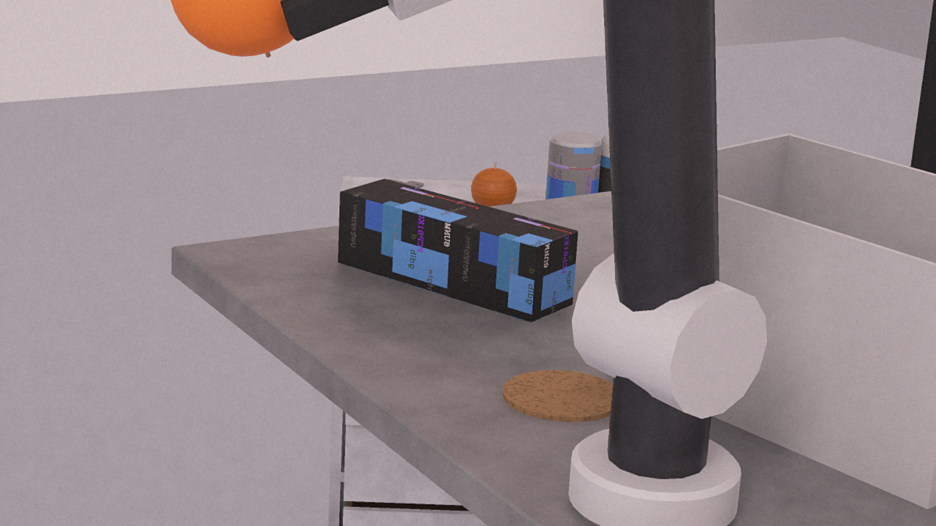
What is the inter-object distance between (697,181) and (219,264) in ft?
2.13

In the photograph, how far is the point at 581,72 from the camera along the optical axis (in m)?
6.58

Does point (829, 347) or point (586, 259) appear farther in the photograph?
point (586, 259)

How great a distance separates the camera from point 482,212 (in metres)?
1.57

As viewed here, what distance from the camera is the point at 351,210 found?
1.60 metres

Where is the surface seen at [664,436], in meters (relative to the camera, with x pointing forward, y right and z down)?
(1.133, 0.126, 0.112)

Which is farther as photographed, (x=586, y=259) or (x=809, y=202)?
(x=586, y=259)

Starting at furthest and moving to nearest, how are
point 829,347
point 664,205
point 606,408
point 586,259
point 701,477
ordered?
point 586,259, point 606,408, point 829,347, point 701,477, point 664,205

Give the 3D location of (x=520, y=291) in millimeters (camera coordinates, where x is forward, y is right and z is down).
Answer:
(1504, 45, 25)

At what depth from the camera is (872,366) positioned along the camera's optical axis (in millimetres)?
1214

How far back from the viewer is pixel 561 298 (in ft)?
5.03

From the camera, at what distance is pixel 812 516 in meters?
1.18

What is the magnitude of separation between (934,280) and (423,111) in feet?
15.62

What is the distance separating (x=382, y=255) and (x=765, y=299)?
433 millimetres

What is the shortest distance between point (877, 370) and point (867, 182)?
260 millimetres

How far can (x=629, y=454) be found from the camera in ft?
3.76

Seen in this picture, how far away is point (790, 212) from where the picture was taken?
1491 millimetres
